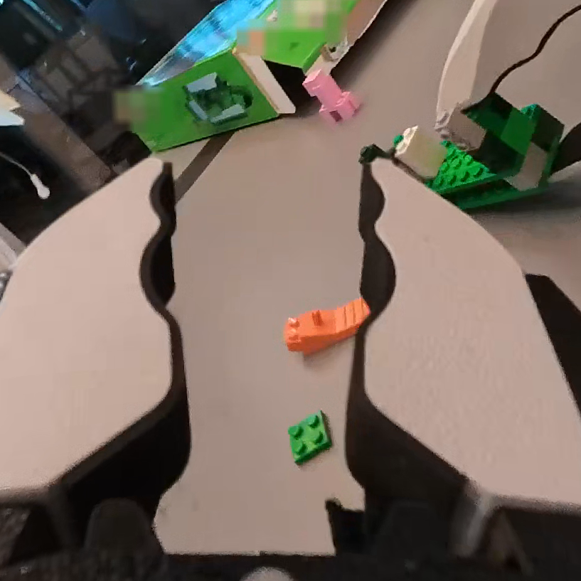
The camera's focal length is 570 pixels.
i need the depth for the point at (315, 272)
around 30.8cm
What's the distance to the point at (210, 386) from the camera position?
around 29.8cm
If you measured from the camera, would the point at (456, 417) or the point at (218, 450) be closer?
the point at (456, 417)
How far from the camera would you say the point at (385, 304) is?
around 9.2cm
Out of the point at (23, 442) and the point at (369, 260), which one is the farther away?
the point at (369, 260)
